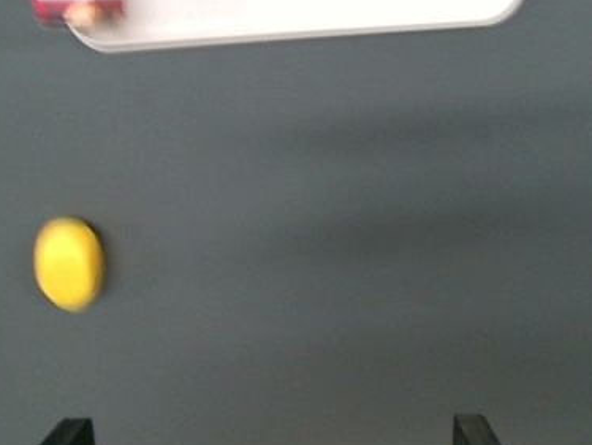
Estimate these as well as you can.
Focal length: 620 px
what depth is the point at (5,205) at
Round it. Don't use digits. Fifty-six centimetres.
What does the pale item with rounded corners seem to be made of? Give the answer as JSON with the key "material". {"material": "plastic"}
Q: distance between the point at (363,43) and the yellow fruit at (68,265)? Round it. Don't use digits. Thirty-two centimetres.
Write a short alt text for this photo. A blurry view from a gripper camera shows a yellow oval object on a dark grey surface, with part of a white tray at the top.
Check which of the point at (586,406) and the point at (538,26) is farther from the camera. The point at (586,406).
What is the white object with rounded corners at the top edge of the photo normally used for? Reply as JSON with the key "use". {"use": "holding or carrying items"}
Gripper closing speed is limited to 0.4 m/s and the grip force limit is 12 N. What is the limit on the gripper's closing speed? The gripper's closing speed is limited to 0.4 m/s.
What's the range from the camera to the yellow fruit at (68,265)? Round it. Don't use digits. Fifty-five centimetres.
